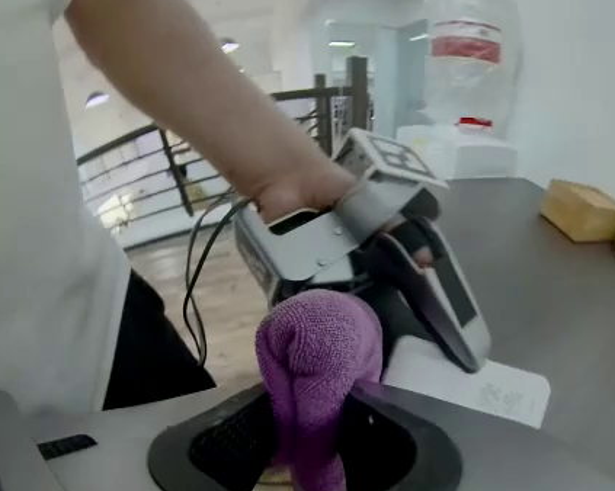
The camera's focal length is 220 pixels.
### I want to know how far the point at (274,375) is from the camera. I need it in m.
0.082 m

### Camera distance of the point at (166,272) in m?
1.834 m

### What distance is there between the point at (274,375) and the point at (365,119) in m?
2.128 m

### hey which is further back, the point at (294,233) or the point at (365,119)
the point at (365,119)

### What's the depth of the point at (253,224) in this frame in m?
0.117 m

